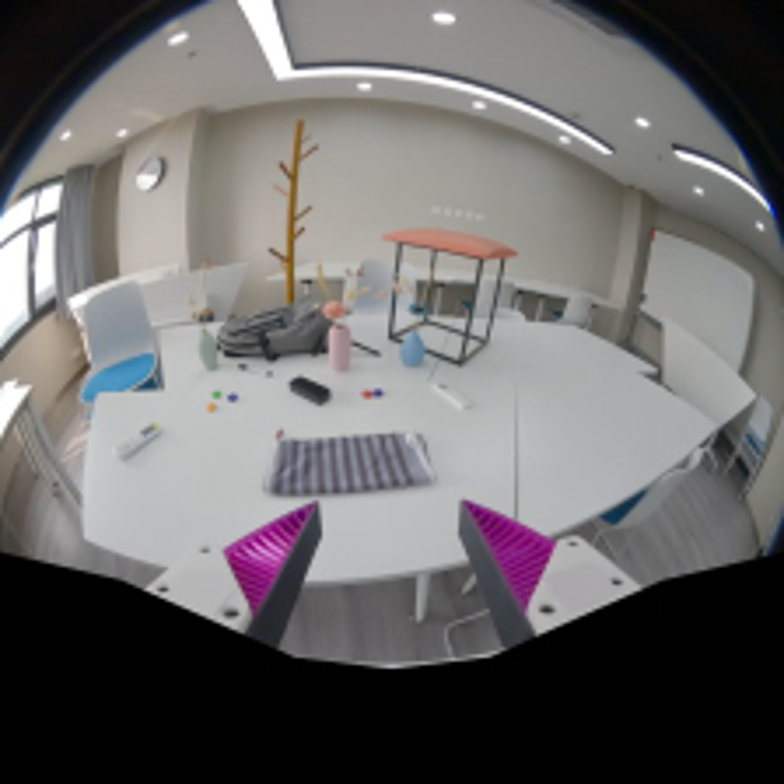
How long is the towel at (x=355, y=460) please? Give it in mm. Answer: 353
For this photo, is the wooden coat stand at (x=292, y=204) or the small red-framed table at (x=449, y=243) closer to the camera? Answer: small red-framed table
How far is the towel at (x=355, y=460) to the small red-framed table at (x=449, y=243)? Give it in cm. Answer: 72.9
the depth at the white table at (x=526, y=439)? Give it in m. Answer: 0.796
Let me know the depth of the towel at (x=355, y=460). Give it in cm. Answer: 67.0
